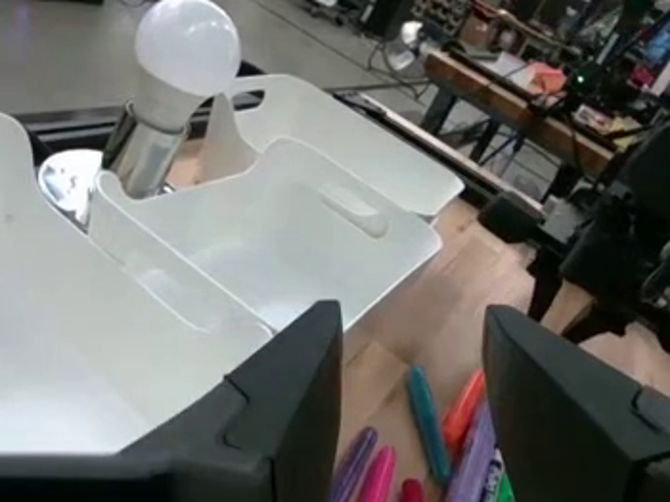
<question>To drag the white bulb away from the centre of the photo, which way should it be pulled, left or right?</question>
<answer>Left.</answer>
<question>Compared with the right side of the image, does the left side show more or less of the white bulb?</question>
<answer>More.</answer>
